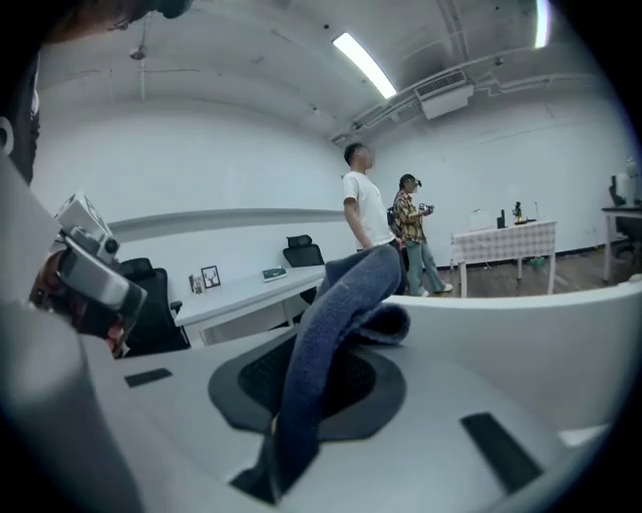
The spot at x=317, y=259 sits 6.4 feet from the camera.
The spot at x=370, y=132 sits 8.7 feet from the camera.
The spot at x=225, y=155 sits 4.4 feet from the camera.
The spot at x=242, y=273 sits 4.9 feet from the camera.
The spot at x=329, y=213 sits 8.2 feet from the camera.
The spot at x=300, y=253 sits 5.9 feet from the camera.
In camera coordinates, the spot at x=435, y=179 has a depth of 7.1 feet.
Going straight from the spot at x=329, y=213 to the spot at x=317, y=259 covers 3.1 feet.
